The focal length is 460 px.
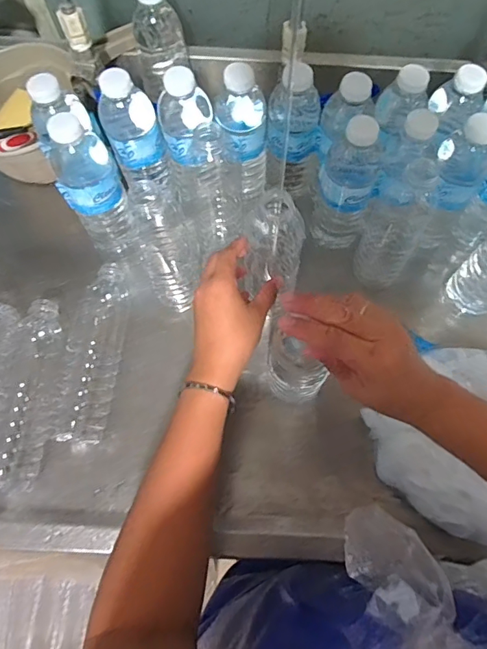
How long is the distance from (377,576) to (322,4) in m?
0.697

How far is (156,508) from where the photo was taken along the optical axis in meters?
0.375

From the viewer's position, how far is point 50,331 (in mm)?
567

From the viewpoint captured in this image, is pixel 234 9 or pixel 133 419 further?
pixel 234 9

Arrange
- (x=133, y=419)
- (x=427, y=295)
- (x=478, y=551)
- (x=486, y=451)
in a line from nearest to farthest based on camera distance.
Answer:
(x=486, y=451) → (x=478, y=551) → (x=133, y=419) → (x=427, y=295)

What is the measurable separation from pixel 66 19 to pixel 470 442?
580mm

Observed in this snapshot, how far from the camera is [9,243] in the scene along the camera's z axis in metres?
0.703

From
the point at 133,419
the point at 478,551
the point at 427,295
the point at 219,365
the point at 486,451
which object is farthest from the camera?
the point at 427,295

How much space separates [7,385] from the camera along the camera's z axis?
1.752 ft

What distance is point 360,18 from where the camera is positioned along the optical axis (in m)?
0.626

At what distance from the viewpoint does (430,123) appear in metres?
0.425

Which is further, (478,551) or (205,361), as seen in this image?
(478,551)

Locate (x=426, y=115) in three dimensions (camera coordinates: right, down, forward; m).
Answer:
(0.179, -0.204, 0.423)

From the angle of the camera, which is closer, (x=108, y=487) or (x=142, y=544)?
(x=142, y=544)

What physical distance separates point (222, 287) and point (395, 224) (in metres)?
0.240

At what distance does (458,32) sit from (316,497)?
66.2 cm

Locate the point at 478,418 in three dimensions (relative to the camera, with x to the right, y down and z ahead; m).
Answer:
(0.184, 0.073, 0.355)

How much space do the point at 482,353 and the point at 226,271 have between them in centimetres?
32.5

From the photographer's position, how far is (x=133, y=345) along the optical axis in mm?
572

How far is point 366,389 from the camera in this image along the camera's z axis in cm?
36.1

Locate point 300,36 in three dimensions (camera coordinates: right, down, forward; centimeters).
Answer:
(6.3, -32.0, 48.0)

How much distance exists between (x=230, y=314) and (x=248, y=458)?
23.2 cm

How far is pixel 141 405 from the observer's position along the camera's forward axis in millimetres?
564
